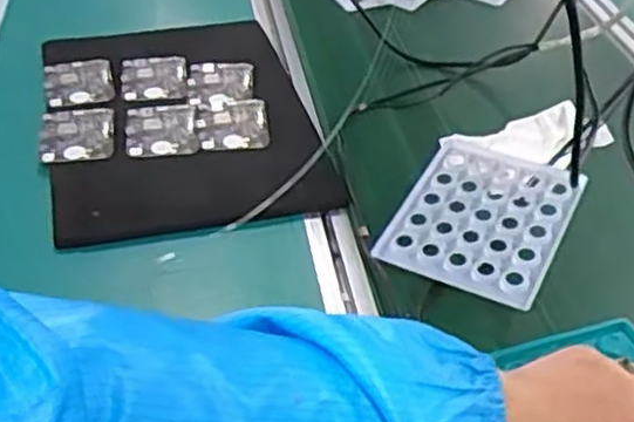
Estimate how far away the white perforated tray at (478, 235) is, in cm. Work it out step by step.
Opposite edges: (410, 192), (559, 246)
Real size ≈ 13.4 cm
Size in the image = √((559 − 410)² + (246 − 192)²) = 158 px
Focal length ≈ 780 px
Distance = focal length × real size ÷ size in the image = 780 × 13.4 ÷ 158 = 66.2 cm
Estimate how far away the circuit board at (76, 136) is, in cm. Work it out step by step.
Opposite edges: (39, 136), (113, 136)
Real size ≈ 7.0 cm
Size in the image = 113 − 39 = 74 px
Distance = focal length × real size ÷ size in the image = 780 × 7.0 ÷ 74 = 73.8 cm
